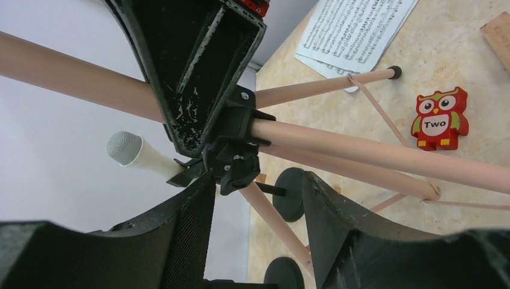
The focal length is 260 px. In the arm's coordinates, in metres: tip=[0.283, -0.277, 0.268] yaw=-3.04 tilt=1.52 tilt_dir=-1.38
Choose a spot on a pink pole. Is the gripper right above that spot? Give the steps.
Pink pole: at (484, 176)
Going straight down, the gripper lands at: (489, 234)
Gap right in the image ≈ 0.071 m
Gap up in the image ≈ -0.010 m (as if seen from straight overhead; perspective puts the point's pixel above the landing spot)
Image right, in the arm's axes = (cos(yaw), sin(yaw)) = (cos(-3.04), sin(-3.04)) = (-0.995, -0.101)
Image up, in the arm's axes = (-sin(yaw), cos(yaw)) = (0.101, -0.995)
Move = gap right * image right + gap up * image up = 0.071 * (-0.995, -0.101) + (-0.010) * (0.101, -0.995) = (-0.072, 0.003) m
Target = tip + move = (0.283, -0.277) + (-0.072, 0.003) = (0.211, -0.274) m
Length of the move = sqrt((-0.072)^2 + 0.003^2) = 0.072 m
Lined up (within 0.02 m)? 0.072 >= 0.02, so no
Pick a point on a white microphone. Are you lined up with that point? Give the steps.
White microphone: at (128, 149)
Going straight down, the gripper lands at: (489, 234)
Gap right in the image ≈ -0.223 m
Gap up in the image ≈ 0.125 m
Image right, in the arm's axes = (cos(yaw), sin(yaw)) = (cos(-3.04), sin(-3.04)) = (-0.995, -0.101)
Image up, in the arm's axes = (-sin(yaw), cos(yaw)) = (0.101, -0.995)
Move = gap right * image right + gap up * image up = -0.223 * (-0.995, -0.101) + 0.125 * (0.101, -0.995) = (0.235, -0.102) m
Target = tip + move = (0.283, -0.277) + (0.235, -0.102) = (0.518, -0.379) m
Length of the move = sqrt(0.235^2 + (-0.102)^2) = 0.256 m
Lined up (within 0.02 m)? 0.256 >= 0.02, so no
